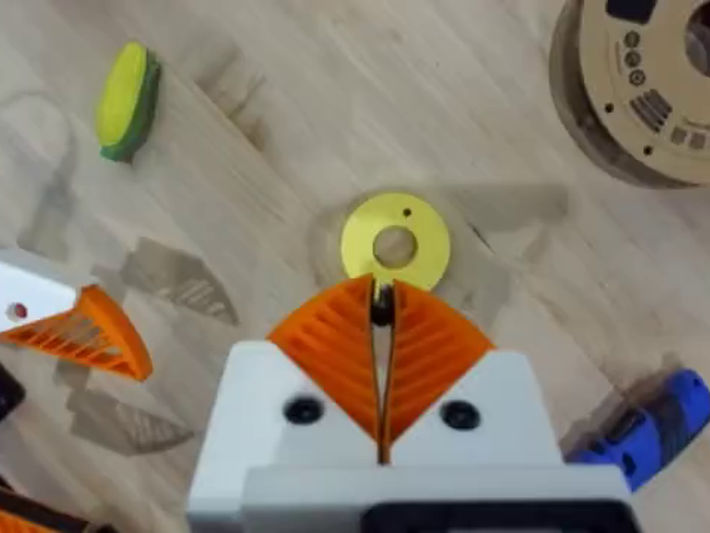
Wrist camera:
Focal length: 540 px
Measured from the camera, the spot at pixel (141, 203) is 45.5cm away.
Between the spot at pixel (650, 271) and the spot at pixel (326, 247), the distance is 27.4cm.
In this photo, of the spot at pixel (326, 247) and the spot at pixel (21, 268), the one closer to the camera is the spot at pixel (21, 268).
Seen from the camera, of the spot at pixel (463, 327) and the spot at pixel (312, 129) the further one is the spot at pixel (312, 129).
From the spot at pixel (312, 129) to the spot at pixel (385, 116) it is 6.1cm.
In the real scene, the spot at pixel (141, 203) and the spot at pixel (21, 268) are separated by 18.1cm, point to point.
